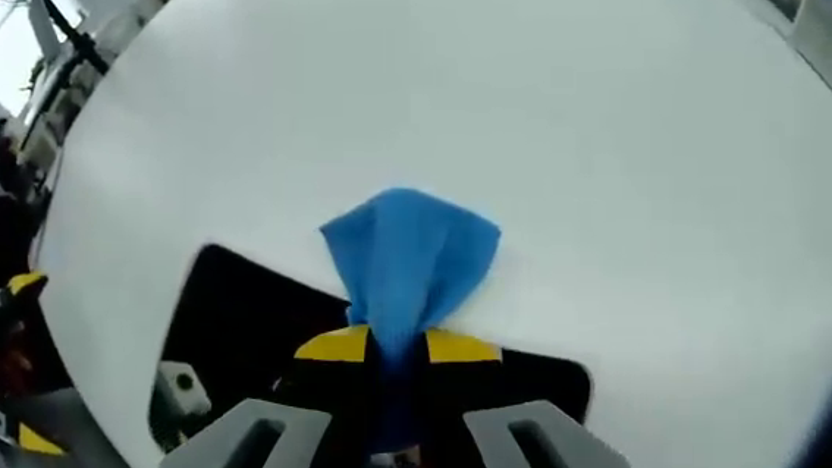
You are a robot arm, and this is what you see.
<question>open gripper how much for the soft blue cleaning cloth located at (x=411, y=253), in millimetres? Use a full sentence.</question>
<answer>The physical width of the soft blue cleaning cloth located at (x=411, y=253) comes out to 56mm.</answer>
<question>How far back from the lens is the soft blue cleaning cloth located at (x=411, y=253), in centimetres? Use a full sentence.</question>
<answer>The z-distance from the camera to the soft blue cleaning cloth located at (x=411, y=253) is 10.8cm.</answer>
